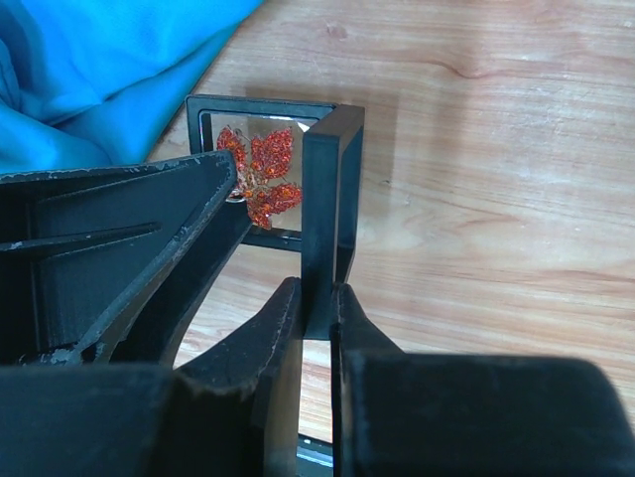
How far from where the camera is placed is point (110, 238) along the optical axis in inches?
5.87

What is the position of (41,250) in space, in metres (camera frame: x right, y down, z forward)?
(-0.092, 0.004, 0.145)

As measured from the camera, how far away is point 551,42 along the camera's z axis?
16.3cm

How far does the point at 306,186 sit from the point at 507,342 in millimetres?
162

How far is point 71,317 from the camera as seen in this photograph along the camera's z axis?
0.475 ft

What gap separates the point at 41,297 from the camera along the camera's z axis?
14.7cm

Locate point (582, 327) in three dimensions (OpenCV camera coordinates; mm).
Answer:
(133, 44, 206)

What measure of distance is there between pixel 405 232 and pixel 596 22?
11.7 cm

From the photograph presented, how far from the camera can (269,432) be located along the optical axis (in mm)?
75

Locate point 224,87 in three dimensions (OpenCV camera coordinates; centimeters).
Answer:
(-4.6, -7.5, 21.5)

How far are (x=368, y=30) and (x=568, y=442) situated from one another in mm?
186

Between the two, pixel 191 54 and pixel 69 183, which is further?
pixel 191 54

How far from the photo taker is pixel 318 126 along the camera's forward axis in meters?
0.125

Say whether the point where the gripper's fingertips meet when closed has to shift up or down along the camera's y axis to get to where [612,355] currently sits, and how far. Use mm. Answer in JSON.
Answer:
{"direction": "down", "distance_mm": 42}

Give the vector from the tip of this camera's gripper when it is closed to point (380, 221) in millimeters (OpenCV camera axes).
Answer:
(32, -26, 68)

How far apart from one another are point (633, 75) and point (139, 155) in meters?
0.237

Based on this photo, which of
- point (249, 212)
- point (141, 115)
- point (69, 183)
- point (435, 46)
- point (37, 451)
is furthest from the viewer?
point (141, 115)

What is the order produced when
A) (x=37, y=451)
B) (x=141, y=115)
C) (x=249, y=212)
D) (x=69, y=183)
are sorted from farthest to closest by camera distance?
(x=141, y=115), (x=249, y=212), (x=69, y=183), (x=37, y=451)

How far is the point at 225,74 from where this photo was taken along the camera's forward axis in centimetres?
21.1

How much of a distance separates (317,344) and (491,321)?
0.342 ft

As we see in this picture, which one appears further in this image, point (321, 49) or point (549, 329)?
point (549, 329)

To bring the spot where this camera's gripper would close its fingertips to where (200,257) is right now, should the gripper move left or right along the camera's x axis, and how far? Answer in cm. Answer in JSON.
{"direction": "left", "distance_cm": 5.3}

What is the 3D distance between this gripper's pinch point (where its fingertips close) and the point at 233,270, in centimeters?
12.3

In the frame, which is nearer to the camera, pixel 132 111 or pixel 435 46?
pixel 435 46

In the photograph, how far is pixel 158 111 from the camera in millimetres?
224

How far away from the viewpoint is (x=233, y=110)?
0.179 metres

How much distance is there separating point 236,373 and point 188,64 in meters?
0.177
